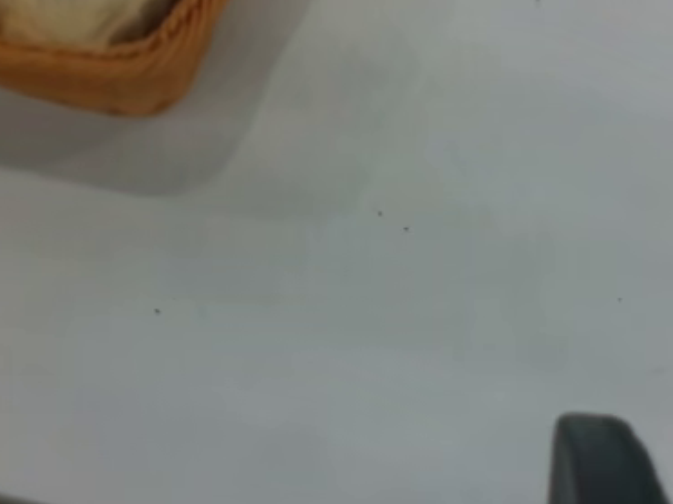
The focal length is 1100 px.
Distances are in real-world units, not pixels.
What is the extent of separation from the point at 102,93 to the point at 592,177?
8.37 inches

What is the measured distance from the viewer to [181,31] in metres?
0.404

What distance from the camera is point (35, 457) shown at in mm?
430

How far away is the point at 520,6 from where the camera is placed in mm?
523

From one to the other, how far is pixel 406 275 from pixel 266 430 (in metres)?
0.088

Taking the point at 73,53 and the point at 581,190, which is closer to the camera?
the point at 73,53

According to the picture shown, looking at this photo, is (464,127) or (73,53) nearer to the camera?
(73,53)

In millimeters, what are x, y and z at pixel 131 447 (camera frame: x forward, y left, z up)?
(432, 80, -76)

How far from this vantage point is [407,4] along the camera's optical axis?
0.523m

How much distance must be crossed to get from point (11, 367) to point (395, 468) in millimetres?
159

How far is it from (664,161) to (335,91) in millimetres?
149

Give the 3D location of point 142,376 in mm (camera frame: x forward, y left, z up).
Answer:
(444, 78, -50)

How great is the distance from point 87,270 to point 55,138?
0.068 meters

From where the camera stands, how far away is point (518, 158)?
0.487m

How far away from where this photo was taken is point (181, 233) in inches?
18.55

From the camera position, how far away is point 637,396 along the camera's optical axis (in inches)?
17.36

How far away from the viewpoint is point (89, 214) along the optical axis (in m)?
0.475

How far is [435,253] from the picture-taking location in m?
0.467

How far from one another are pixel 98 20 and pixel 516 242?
0.196m

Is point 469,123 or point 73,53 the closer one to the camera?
point 73,53

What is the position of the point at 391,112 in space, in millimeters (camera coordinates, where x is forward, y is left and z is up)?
(497, -25, 63)
